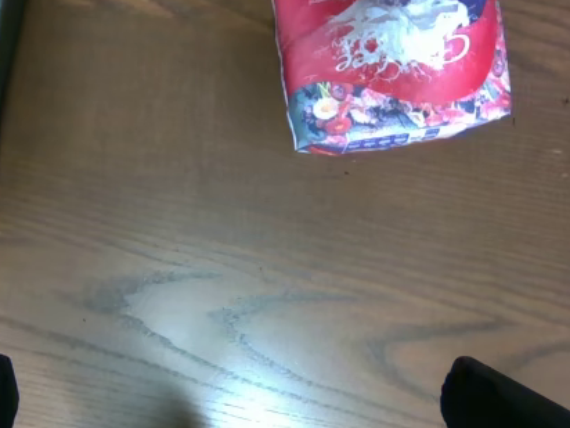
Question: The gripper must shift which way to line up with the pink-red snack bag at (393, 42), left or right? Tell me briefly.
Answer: Right, as far as I can tell.

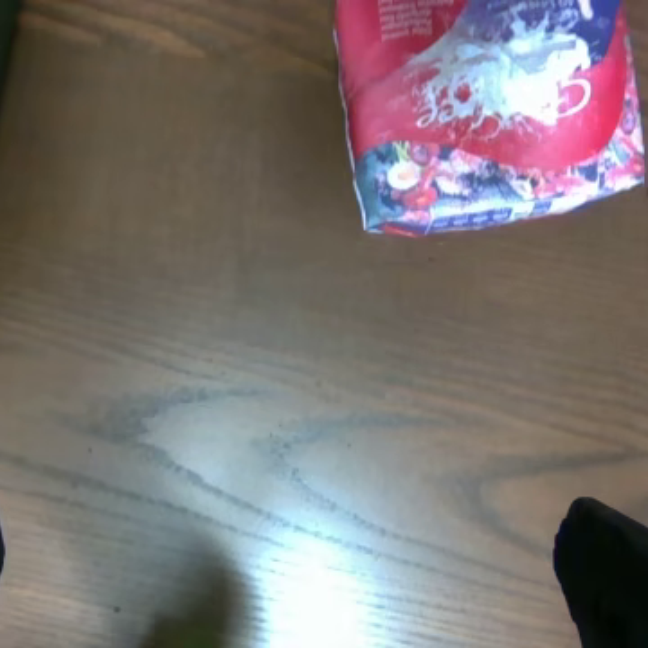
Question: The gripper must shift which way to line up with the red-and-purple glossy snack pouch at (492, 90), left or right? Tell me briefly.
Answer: Right, as far as I can tell.

